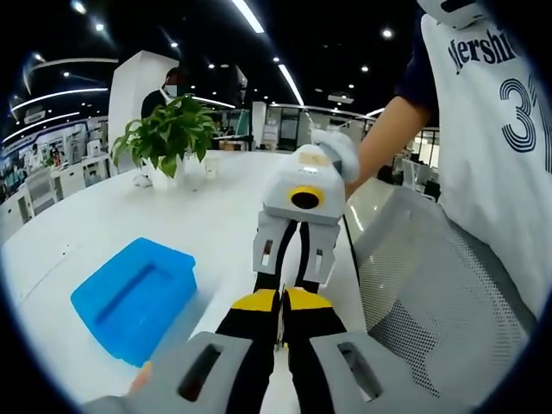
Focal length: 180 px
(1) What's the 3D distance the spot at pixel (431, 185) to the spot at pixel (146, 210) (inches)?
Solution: 174.7 inches.
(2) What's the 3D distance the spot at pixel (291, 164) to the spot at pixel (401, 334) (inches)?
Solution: 10.4 inches.
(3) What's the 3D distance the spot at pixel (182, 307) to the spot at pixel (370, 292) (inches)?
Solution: 11.2 inches.
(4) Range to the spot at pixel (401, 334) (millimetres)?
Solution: 159 millimetres.
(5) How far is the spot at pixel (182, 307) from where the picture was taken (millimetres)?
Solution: 186 millimetres.
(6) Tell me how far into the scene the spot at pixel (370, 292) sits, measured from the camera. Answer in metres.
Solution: 0.249 metres.
